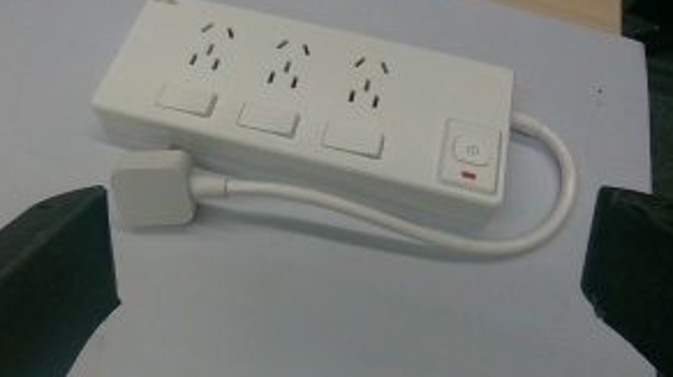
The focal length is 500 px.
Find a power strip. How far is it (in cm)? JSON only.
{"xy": [371, 116], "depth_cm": 25.8}
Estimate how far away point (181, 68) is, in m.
0.270
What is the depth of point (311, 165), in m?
0.249
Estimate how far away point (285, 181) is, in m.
0.265
